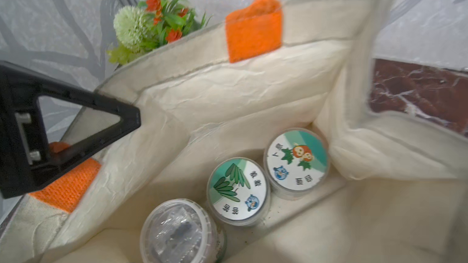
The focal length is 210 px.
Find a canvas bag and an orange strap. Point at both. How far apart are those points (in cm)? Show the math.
Canvas bag: at (250, 99), depth ~ 20.6 cm
Orange strap: at (252, 24), depth ~ 13.9 cm
Difference across the image ~ 3.0 cm
Depth difference = 20.6 - 13.9 = 6.7 cm
Distance = sqrt(difference across the image**2 + depth difference**2) = sqrt(3.0**2 + 6.7**2) = 7.3 cm
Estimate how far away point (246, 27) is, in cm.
14.1
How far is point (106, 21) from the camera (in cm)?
56.8
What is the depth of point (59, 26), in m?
0.483
